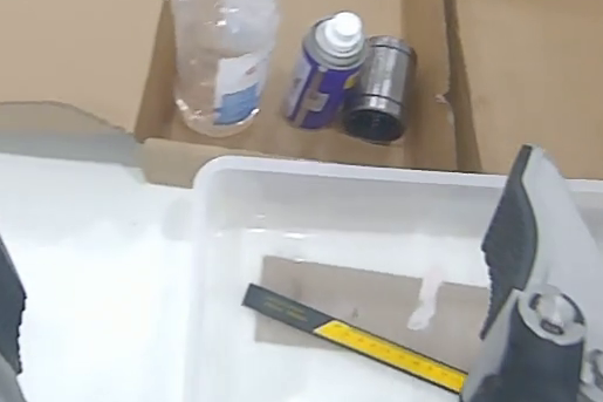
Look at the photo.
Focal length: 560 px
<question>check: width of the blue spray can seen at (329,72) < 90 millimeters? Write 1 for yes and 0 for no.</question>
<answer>1</answer>
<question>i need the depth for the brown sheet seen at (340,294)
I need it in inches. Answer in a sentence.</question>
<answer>Along the camera's viewing axis, the brown sheet seen at (340,294) is 15.5 inches out.</answer>
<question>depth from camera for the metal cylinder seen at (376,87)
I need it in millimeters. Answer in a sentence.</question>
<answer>Looking through the camera, the metal cylinder seen at (376,87) is about 422 millimeters away.</answer>
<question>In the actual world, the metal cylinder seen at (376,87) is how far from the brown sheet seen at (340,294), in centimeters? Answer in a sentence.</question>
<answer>The 3D distance between the metal cylinder seen at (376,87) and the brown sheet seen at (340,294) comes to 15.3 centimeters.</answer>
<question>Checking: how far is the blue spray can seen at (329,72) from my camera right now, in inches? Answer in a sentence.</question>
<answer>The distance between the lens and the blue spray can seen at (329,72) is 15.0 inches.</answer>
